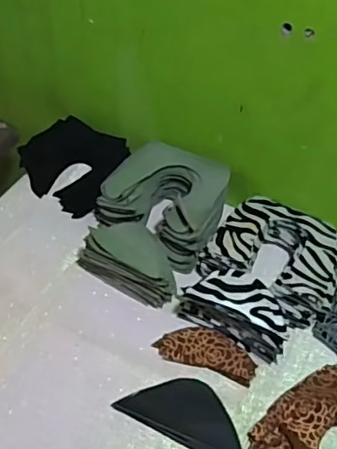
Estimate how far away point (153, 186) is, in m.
0.715
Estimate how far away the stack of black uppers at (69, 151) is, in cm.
80.5
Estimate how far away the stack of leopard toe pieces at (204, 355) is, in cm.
63.5
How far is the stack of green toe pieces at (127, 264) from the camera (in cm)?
67.8
